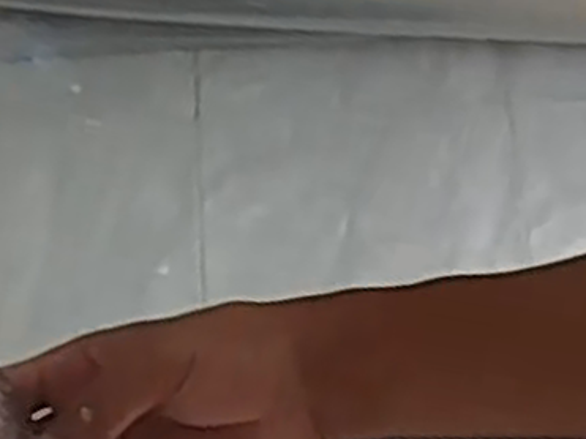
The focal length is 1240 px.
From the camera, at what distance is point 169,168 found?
1583 millimetres

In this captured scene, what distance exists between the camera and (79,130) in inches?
61.10

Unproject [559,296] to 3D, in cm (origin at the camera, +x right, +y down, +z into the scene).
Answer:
(9.9, 2.8, 46.1)

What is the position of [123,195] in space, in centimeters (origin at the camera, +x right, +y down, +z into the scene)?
(-21.1, -3.1, 155.4)

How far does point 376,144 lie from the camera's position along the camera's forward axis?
1.54 meters

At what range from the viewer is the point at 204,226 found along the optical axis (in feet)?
4.88

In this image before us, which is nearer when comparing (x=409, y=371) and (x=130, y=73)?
(x=409, y=371)

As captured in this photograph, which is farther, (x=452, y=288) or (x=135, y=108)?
(x=135, y=108)

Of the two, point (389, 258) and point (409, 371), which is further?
point (389, 258)

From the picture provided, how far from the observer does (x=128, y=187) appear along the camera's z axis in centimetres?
155.9

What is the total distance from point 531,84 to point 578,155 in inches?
4.26

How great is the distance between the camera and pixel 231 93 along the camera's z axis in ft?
5.05

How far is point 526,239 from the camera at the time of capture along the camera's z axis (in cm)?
151.7

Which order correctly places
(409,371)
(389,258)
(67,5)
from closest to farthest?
(409,371), (67,5), (389,258)

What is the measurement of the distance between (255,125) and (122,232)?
21.2 cm

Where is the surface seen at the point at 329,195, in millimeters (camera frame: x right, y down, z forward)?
(44, -30, 1516)

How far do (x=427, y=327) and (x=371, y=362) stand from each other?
0.97 inches

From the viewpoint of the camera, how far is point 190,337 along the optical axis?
444 millimetres

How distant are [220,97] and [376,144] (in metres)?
0.20

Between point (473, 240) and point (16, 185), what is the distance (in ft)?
1.84

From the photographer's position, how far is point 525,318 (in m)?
0.46

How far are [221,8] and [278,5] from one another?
0.214ft

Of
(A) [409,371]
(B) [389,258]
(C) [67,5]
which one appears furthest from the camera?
(B) [389,258]
